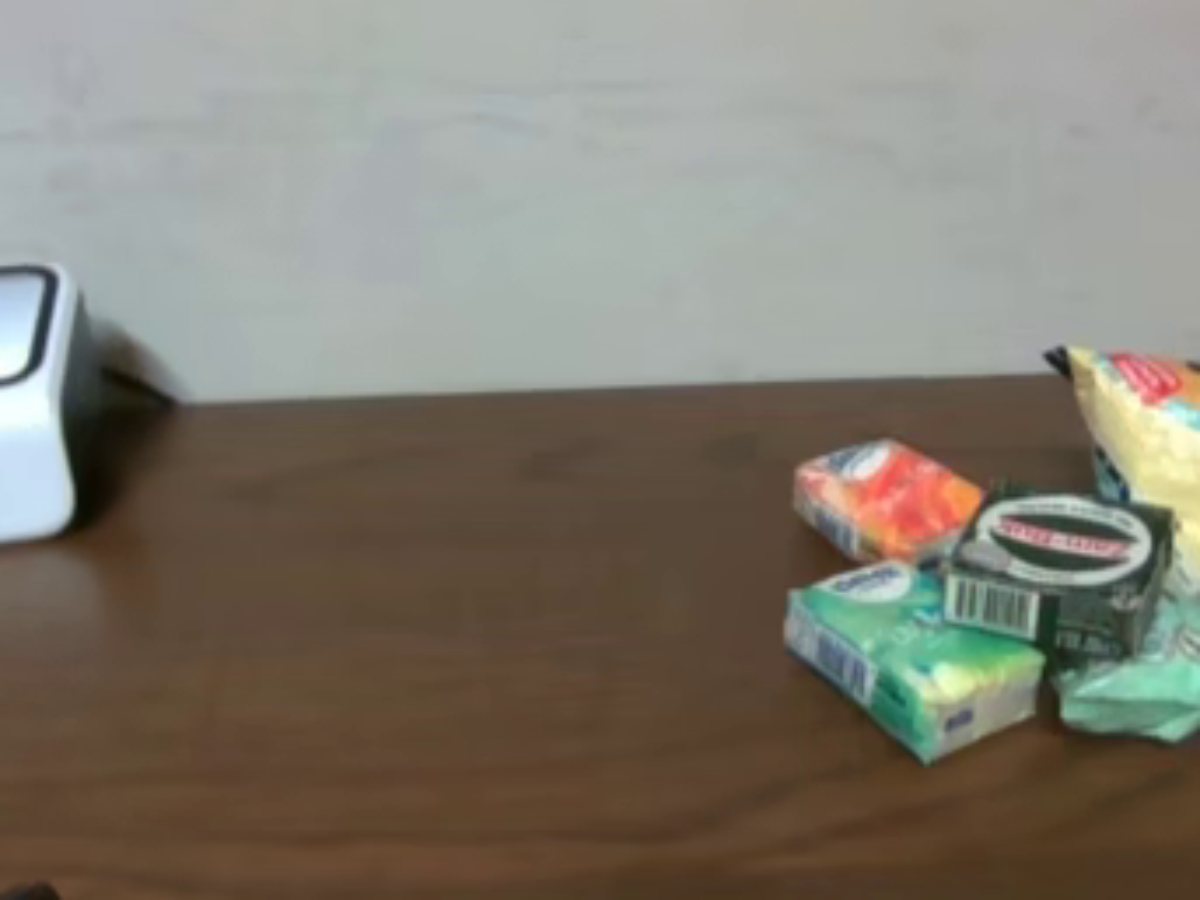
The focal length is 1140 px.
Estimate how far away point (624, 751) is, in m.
0.368
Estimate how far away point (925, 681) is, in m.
0.357
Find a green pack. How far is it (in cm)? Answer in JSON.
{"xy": [942, 681], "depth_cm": 35.6}
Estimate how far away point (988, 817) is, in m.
0.341
